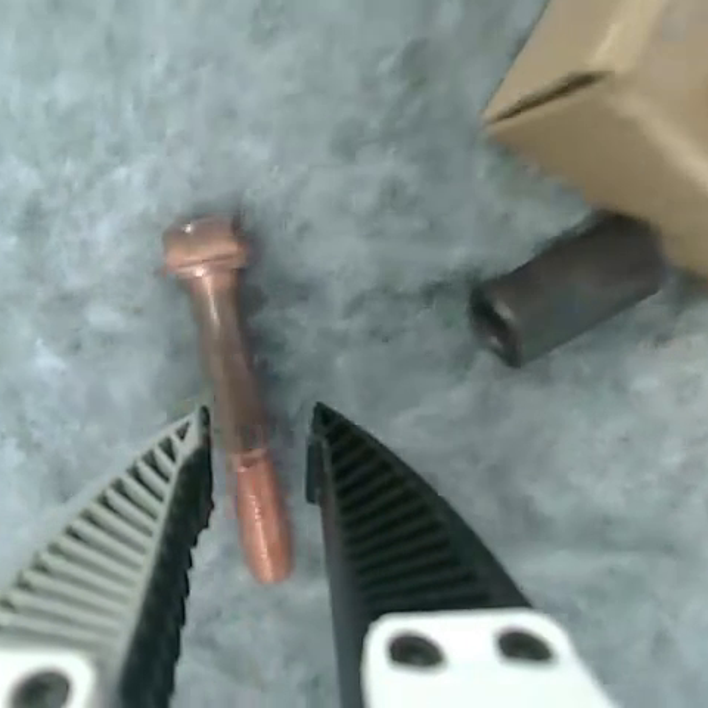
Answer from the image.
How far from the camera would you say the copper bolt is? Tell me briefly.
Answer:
About 12.2 centimeters.
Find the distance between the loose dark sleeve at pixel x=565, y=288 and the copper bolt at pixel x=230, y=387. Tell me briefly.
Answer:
Close to 6.3 centimeters.
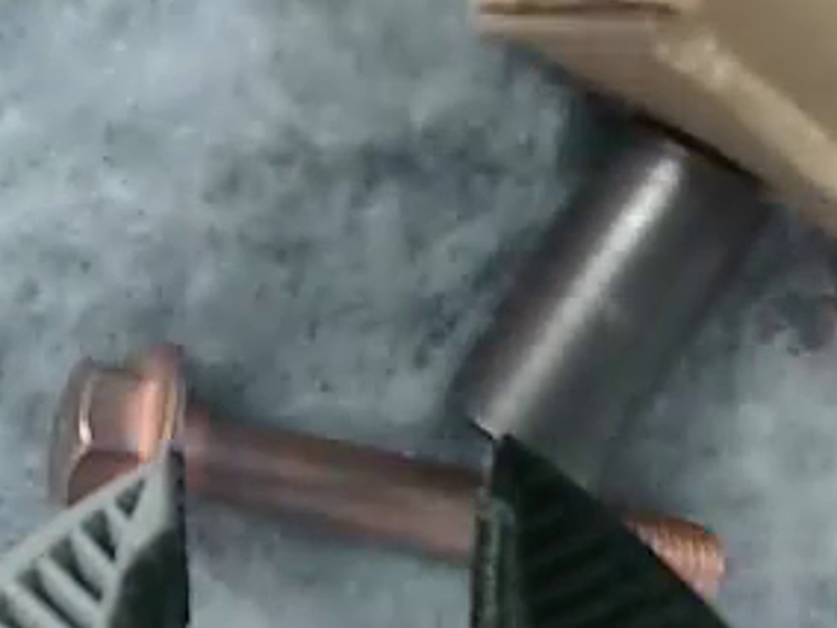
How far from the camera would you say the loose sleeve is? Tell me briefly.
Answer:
About 12.7 centimeters.
